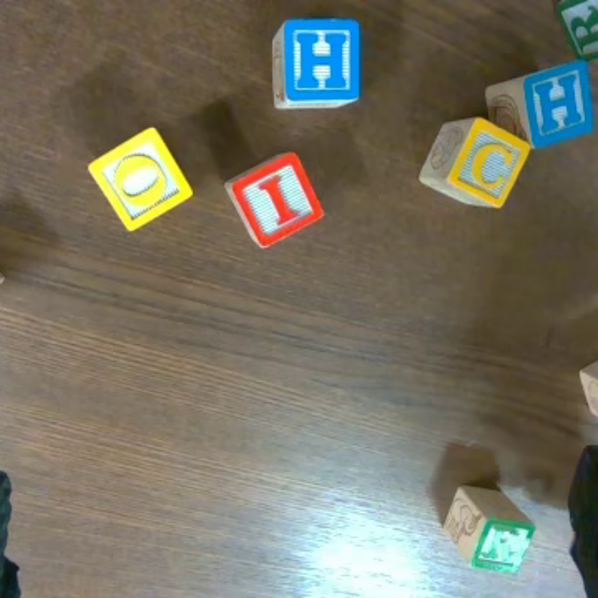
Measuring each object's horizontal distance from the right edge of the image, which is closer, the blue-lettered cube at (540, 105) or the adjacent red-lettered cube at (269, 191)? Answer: the blue-lettered cube
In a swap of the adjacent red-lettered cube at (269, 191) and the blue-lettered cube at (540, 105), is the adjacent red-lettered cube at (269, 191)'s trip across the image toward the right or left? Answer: right
